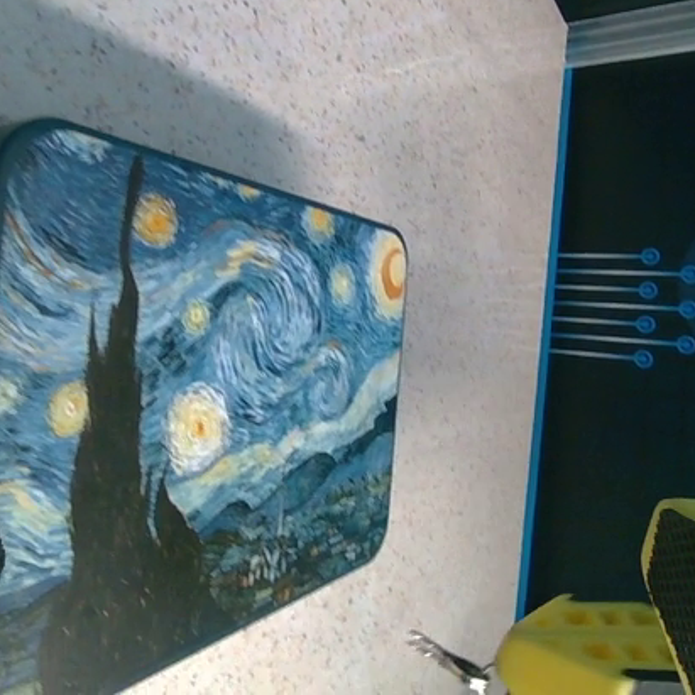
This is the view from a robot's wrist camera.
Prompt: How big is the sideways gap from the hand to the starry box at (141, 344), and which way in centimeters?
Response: 4 centimetres left

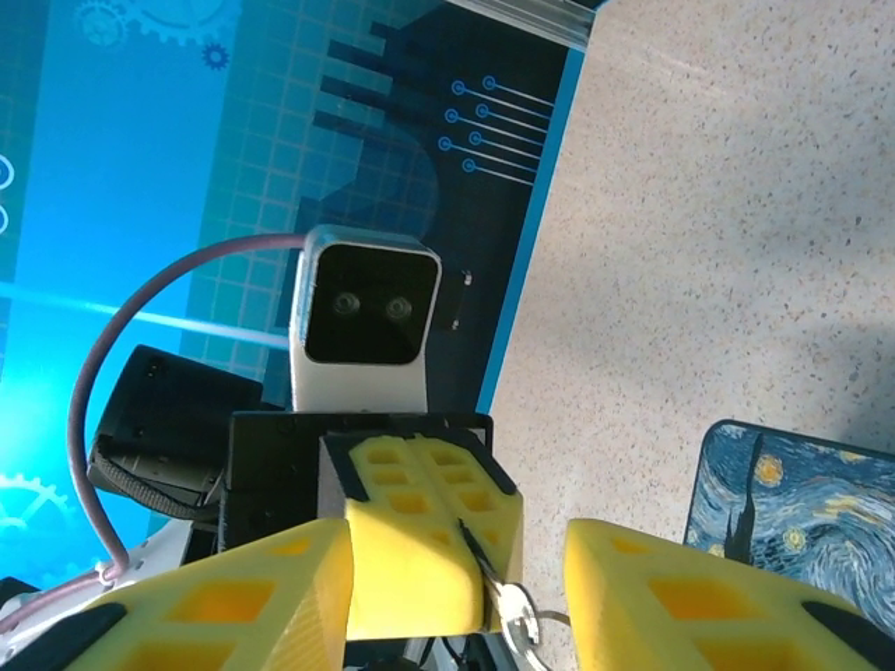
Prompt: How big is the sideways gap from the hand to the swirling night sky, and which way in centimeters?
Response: 14 centimetres right

